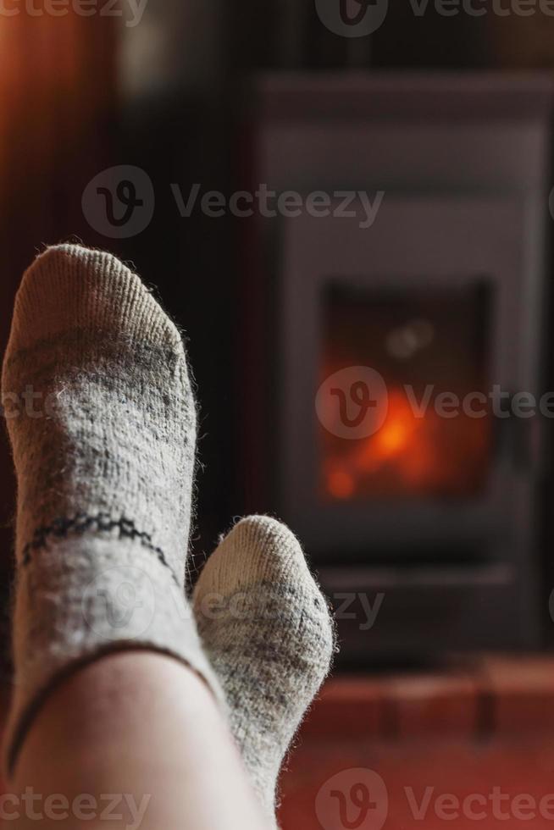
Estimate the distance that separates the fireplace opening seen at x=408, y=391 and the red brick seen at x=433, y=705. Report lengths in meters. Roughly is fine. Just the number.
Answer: 0.5
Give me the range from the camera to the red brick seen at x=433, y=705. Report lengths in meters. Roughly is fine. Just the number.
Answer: 2.3
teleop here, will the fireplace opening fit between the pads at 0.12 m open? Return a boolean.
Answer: False
